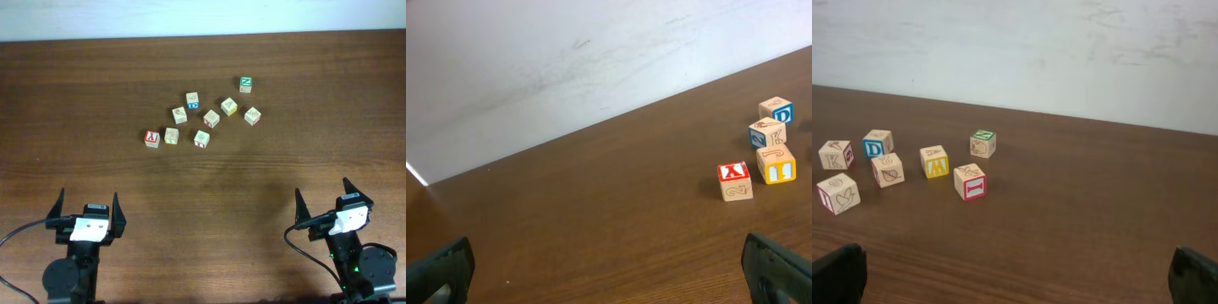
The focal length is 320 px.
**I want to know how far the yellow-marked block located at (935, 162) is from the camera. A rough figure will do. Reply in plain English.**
Somewhere near 0.41 m.

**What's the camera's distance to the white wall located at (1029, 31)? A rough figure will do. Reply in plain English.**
Its depth is about 0.56 m.

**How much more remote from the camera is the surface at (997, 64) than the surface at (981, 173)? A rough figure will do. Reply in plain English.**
Close to 0.22 m.

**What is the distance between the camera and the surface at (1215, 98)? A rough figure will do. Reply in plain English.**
About 0.56 m.

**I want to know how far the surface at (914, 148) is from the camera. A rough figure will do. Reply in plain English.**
Around 0.49 m.

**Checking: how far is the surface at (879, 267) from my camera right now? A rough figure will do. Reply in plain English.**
0.30 m, roughly.

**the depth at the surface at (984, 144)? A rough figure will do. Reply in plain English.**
Close to 0.46 m.

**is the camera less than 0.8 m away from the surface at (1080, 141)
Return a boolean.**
true

